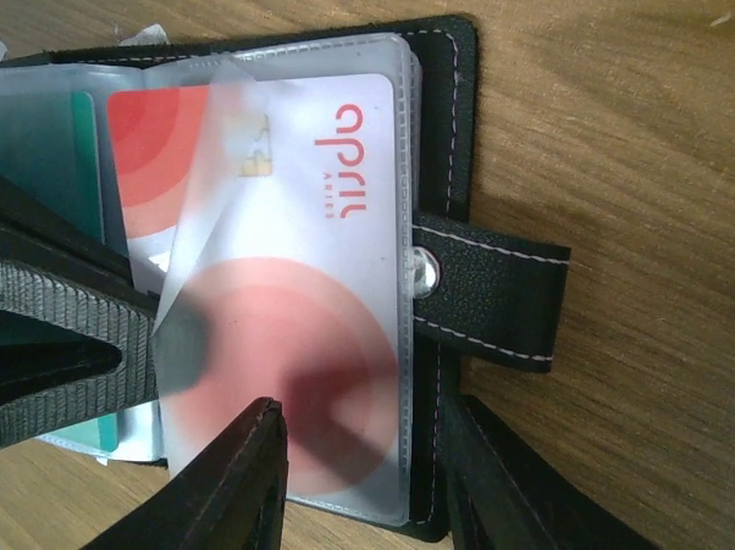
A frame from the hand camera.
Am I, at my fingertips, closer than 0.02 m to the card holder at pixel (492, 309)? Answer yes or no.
No
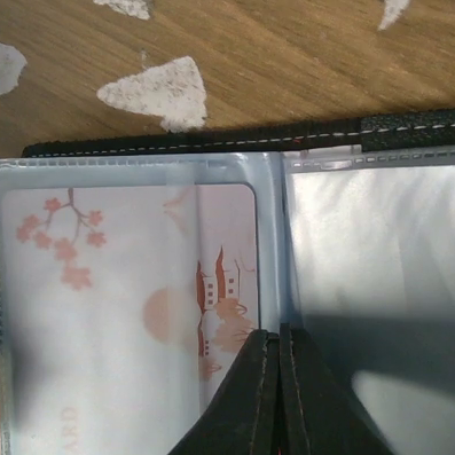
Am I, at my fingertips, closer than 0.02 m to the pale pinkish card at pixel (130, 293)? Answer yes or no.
No
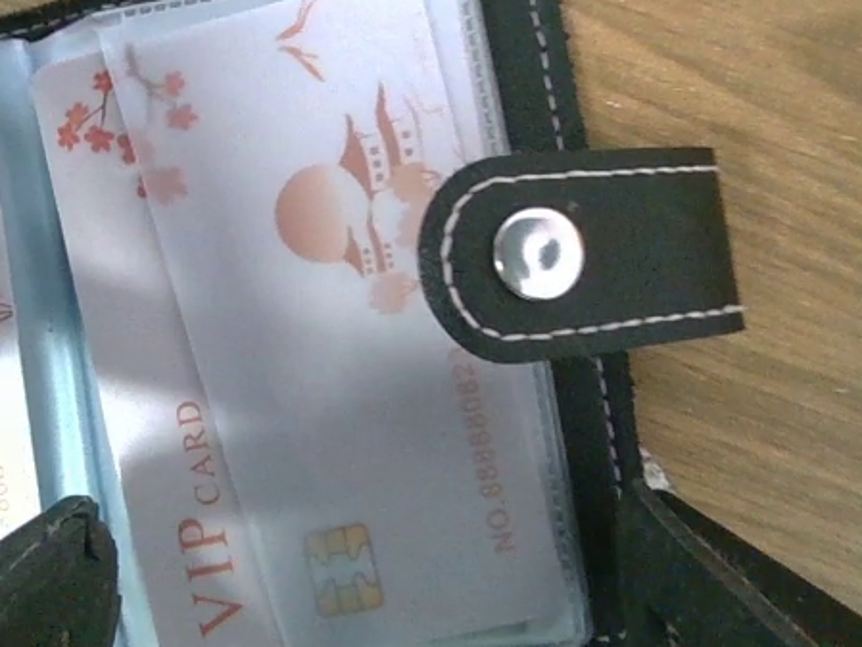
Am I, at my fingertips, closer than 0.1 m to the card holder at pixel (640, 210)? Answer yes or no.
Yes
